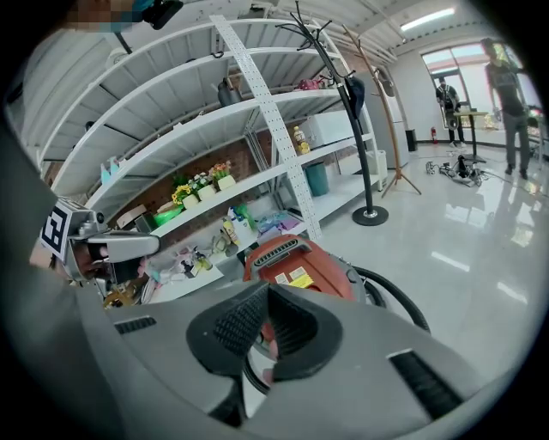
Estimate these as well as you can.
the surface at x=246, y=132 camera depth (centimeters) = 109
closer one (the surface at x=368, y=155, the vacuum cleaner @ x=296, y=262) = vacuum cleaner @ x=296, y=262
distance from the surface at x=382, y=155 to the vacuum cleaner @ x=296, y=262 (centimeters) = 153
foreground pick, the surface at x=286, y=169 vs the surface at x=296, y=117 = surface at x=286, y=169
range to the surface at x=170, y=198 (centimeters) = 111
